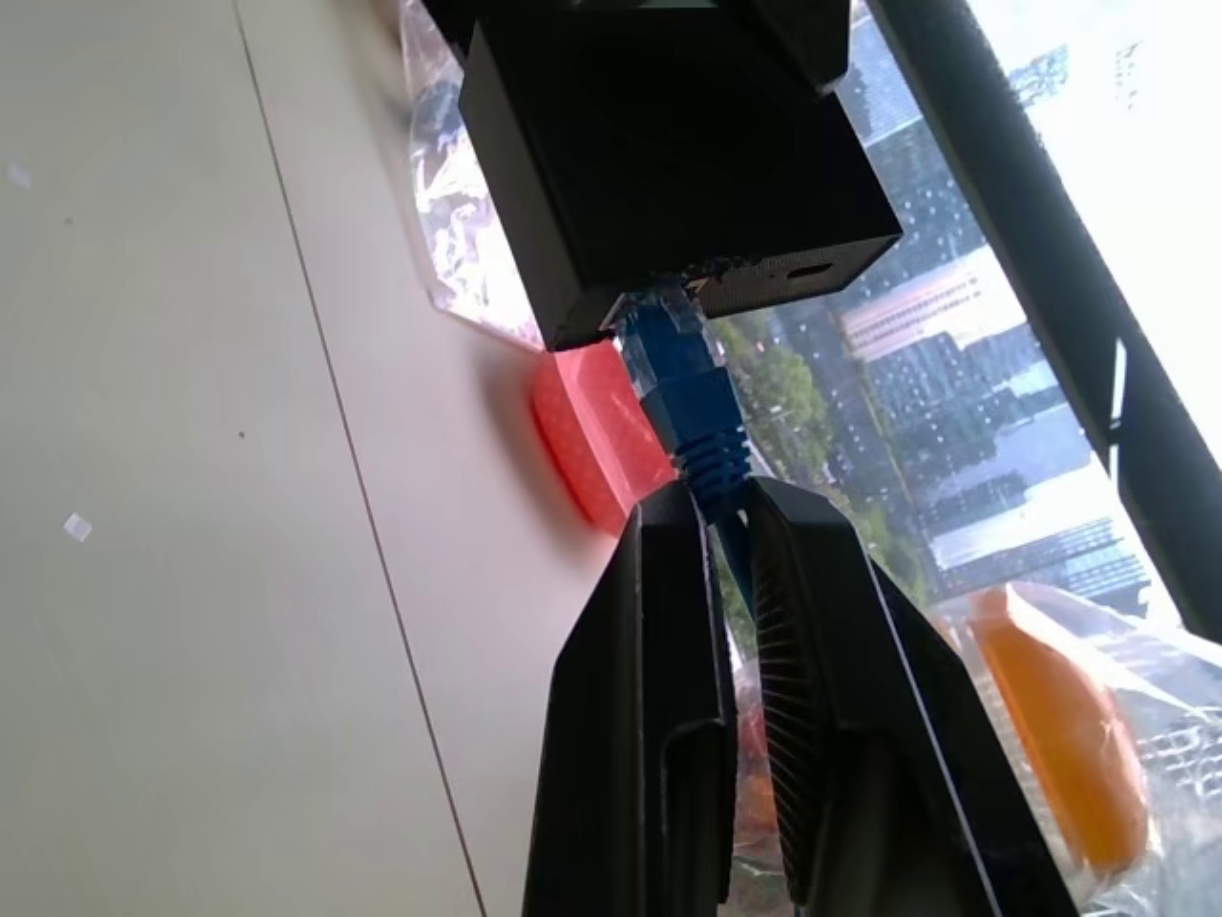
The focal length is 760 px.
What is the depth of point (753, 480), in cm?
9.2
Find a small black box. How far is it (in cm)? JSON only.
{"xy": [652, 148], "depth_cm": 10.1}
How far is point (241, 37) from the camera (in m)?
0.398
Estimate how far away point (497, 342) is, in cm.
51.6
